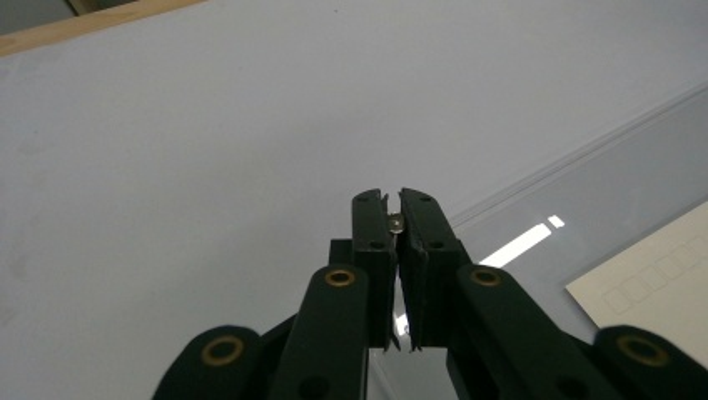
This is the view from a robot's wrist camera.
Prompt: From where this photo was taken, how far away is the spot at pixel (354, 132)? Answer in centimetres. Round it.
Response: 20 centimetres

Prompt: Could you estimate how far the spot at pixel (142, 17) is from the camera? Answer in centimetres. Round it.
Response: 26 centimetres

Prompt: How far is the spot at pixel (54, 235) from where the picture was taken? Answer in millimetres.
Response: 163 millimetres

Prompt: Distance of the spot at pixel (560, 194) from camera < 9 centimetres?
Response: no

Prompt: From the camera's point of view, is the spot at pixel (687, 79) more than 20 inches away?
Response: no

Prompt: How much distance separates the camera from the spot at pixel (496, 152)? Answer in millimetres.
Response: 189 millimetres

